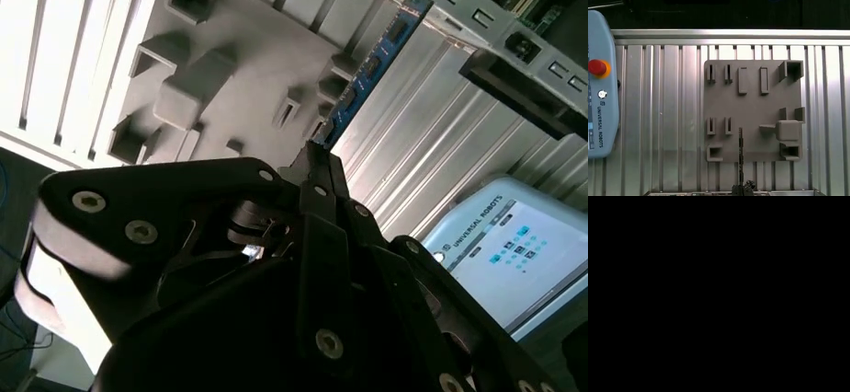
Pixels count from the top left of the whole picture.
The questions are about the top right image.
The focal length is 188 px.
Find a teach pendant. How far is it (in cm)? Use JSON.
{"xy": [593, 85], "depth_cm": 36.1}
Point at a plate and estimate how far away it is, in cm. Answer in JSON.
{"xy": [754, 108], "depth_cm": 39.7}
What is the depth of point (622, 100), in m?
0.395
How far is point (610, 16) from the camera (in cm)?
115.4
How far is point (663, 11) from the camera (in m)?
1.178
